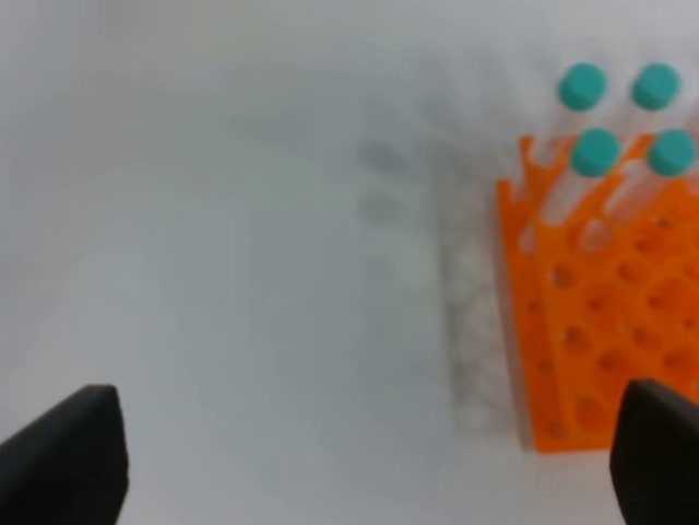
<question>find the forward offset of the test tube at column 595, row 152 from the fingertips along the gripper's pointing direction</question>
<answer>Approx. 187 mm.</answer>
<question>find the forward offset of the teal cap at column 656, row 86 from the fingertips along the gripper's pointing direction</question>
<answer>Approx. 208 mm.</answer>
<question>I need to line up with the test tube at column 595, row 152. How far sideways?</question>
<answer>103 mm right.</answer>
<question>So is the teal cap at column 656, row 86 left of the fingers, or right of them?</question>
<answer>Hmm, right.</answer>
